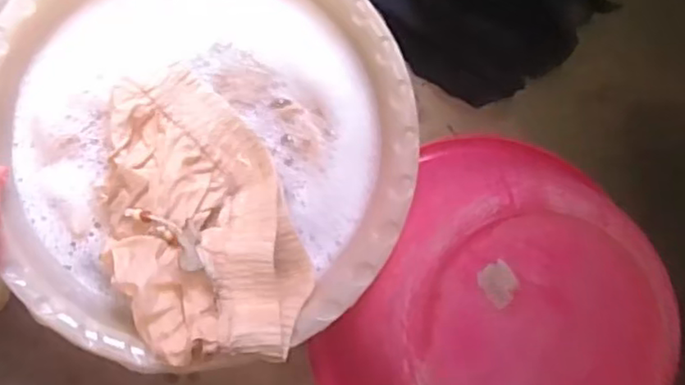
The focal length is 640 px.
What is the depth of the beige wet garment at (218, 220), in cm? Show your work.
Edge pixels: (173, 69), (280, 361)
True span ≈ 25.1 cm
Span in pixels = sqrt((280 - 173)^2 + (361 - 69)^2) = 311 px
Depth = focal length * true span / span in pixels = 640 * 25.1 / 311 = 51.7 cm
